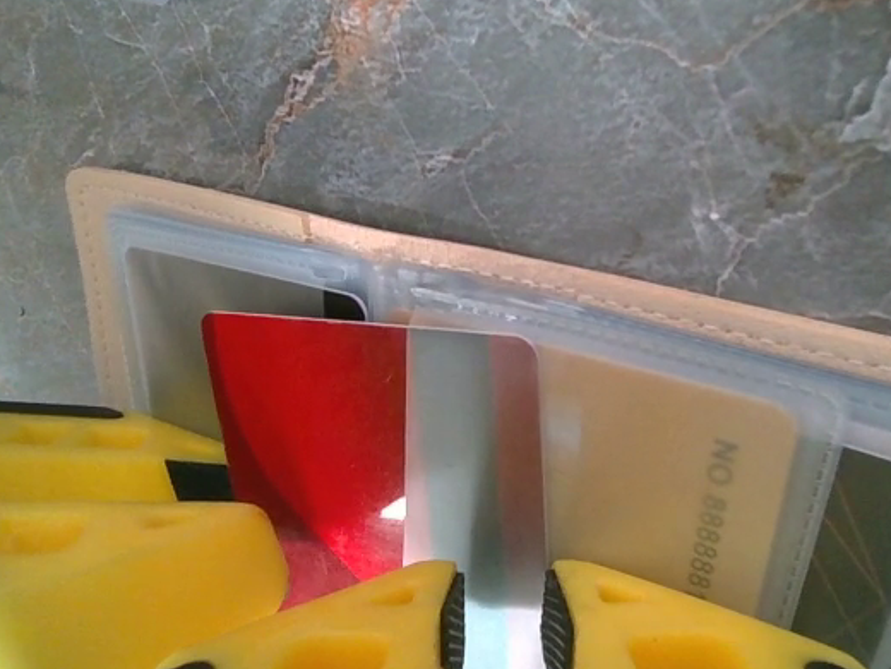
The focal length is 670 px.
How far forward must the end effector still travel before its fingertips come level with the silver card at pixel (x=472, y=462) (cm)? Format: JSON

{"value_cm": 0.8}

